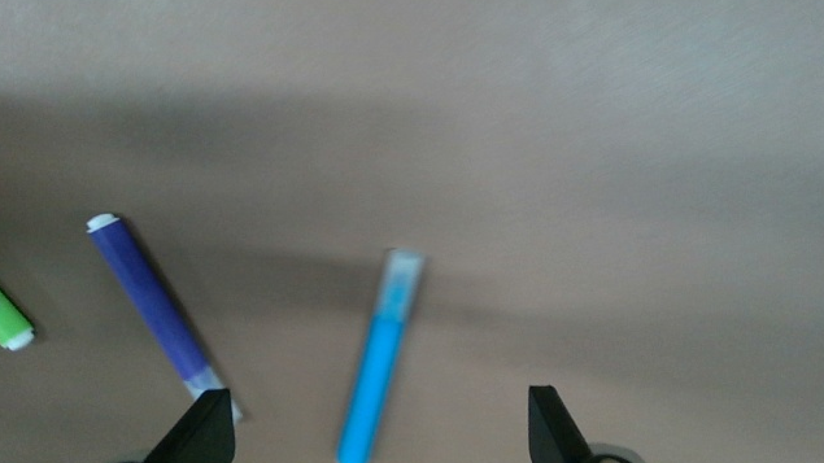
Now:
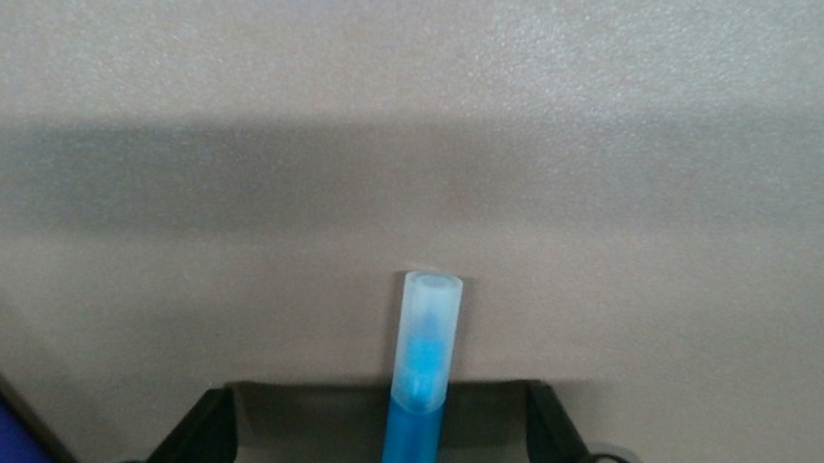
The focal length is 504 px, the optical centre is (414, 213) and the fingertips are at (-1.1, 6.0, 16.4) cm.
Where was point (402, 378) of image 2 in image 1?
[380, 305]
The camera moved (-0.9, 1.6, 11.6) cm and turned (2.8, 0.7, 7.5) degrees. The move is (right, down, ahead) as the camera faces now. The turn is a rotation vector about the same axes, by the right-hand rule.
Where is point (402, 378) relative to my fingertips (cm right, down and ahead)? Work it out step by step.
Match in image 1: (380, 305)
Lens distortion: small
Corrected for the turn = (380, 305) rotated by (-2.8, -0.7, -7.5) degrees = (388, 335)
Disparity in y = 335 - 378 = -43 px
Pixels from centre = 335 - 213 = 122 px
Depth = (focal length × move down - pixels from centre × move ahead) / disparity = (504 × 1.6 - 122 × 11.6) / (-43) = (806.4 - 1415.2) / (-43) = -608.8 / (-43) = 14.2 cm
Right of the camera = (x - centre x) × depth / focal length = (402 - 414) × 14.2 / 504 = -0.3 cm
Down from the camera = (y - centre y) × depth / focal length = (378 - 213) × 14.2 / 504 = 4.6 cm
From the fingertips = (right, down, depth) - fingertips = (-0.3, 4.6, 14.2) - (-1.1, 6.0, 16.4) = (0.8, -1.4, -2.2) cm
Would the fingertips close on that exact spot? maybe
